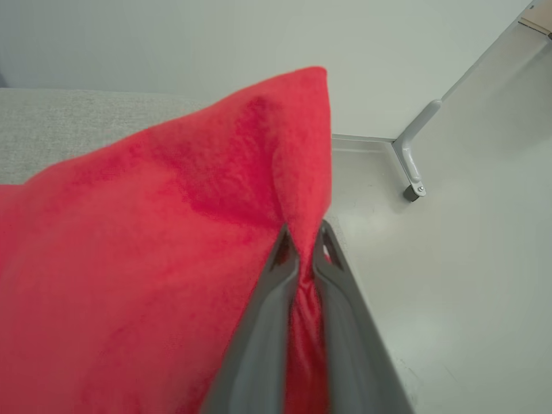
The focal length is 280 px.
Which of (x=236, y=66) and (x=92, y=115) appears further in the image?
(x=236, y=66)

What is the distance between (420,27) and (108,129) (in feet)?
2.133

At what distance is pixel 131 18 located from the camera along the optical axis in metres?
0.456

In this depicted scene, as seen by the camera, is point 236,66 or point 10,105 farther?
point 236,66

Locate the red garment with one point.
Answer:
(128, 259)

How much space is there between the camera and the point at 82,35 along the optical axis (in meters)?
0.462

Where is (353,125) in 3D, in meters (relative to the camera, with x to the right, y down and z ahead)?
(0.234, -0.245, 0.831)

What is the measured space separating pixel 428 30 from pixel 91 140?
690 millimetres

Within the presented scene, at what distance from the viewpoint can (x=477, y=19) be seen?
0.587 meters

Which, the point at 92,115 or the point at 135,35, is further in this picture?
the point at 135,35

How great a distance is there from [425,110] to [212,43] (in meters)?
0.643

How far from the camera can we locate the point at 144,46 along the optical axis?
0.499 meters

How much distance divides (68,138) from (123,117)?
49 millimetres

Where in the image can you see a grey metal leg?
(413, 167)

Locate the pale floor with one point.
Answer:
(502, 259)

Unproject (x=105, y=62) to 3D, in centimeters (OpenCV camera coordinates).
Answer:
(-30.2, -25.6, 51.0)

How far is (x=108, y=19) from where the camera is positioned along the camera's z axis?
0.449 m

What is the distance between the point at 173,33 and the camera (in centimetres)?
49.3

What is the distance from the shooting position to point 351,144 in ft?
2.941

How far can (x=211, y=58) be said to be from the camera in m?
0.549
